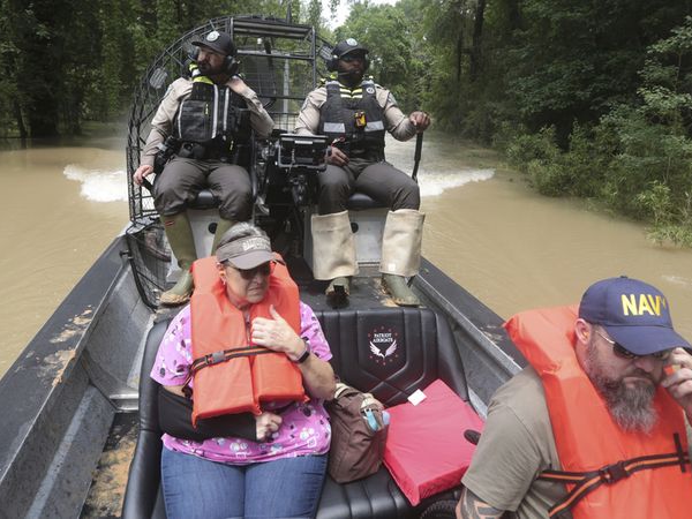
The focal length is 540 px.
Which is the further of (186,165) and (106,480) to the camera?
(186,165)

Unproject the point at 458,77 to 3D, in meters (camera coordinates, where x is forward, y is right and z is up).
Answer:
(24.16, 4.94, 8.01)

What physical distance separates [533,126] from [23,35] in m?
14.0

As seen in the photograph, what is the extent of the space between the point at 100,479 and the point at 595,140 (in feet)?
35.8

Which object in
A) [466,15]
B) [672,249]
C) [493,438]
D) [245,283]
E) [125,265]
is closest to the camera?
[493,438]

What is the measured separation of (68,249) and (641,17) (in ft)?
36.7

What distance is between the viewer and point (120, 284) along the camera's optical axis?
10.8ft

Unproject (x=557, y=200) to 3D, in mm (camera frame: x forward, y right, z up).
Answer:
(10689, 4100, 1153)

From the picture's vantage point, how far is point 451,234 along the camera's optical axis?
853cm

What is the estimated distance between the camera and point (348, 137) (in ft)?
12.7

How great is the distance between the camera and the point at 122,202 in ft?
31.5

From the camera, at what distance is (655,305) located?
60.4 inches

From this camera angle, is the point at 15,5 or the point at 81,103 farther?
the point at 81,103

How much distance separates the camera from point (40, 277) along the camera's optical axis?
6.02m

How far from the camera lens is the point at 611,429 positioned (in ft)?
4.90

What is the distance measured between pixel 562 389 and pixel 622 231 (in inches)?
312

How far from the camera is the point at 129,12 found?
15921 millimetres

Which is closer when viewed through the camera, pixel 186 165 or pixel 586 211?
pixel 186 165

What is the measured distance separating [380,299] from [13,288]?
170 inches

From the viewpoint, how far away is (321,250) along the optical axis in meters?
3.47

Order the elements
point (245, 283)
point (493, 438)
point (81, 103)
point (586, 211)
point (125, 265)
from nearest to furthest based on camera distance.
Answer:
point (493, 438), point (245, 283), point (125, 265), point (586, 211), point (81, 103)

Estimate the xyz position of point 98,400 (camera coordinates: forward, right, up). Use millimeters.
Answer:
(2386, -1098, -627)

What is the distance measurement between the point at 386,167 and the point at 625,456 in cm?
259
